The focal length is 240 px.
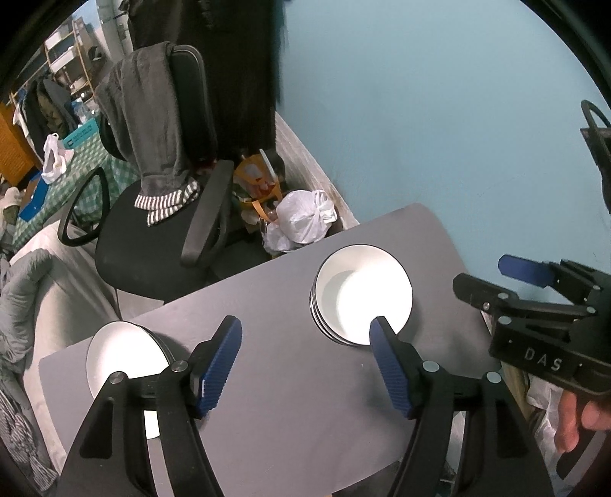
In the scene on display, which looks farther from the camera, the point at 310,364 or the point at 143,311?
the point at 143,311

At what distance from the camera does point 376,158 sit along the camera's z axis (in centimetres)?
47.6

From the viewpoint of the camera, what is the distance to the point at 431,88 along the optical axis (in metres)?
0.25

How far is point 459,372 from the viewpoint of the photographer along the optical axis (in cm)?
28.4

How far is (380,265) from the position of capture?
0.874ft

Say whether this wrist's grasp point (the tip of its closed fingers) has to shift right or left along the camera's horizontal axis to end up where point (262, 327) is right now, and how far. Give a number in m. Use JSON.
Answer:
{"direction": "left", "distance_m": 0.056}

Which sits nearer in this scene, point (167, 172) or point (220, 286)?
point (220, 286)

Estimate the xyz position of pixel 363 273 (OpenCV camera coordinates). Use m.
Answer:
(0.073, 0.021, 0.287)

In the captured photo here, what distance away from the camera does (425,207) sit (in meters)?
0.39

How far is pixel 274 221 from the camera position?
0.80 m

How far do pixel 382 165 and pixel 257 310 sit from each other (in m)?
0.40

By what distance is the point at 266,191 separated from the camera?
2.695 feet

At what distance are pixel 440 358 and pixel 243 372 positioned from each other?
11.43 inches

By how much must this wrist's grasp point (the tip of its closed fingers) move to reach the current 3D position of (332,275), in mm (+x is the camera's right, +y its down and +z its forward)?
(33, -12, 146)

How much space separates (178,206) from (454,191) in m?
0.66

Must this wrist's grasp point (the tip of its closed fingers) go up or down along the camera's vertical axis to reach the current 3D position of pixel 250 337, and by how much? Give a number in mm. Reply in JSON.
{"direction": "down", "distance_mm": 72}

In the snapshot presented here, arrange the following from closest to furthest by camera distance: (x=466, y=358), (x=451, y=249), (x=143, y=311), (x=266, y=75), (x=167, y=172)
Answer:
1. (x=466, y=358)
2. (x=451, y=249)
3. (x=167, y=172)
4. (x=266, y=75)
5. (x=143, y=311)

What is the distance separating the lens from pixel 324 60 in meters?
0.43

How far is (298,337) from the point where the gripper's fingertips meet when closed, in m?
0.18

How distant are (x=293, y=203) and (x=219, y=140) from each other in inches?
18.78

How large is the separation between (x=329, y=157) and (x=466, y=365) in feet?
2.11

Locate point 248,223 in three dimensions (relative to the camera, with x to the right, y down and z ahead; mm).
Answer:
(-227, -135, 917)

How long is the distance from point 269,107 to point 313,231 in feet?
1.89

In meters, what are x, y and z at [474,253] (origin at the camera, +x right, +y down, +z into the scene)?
(0.294, -0.006, 0.328)

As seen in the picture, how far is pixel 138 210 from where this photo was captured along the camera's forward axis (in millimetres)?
592

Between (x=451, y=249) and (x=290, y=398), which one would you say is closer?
(x=290, y=398)

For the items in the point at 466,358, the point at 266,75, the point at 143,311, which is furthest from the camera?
the point at 143,311
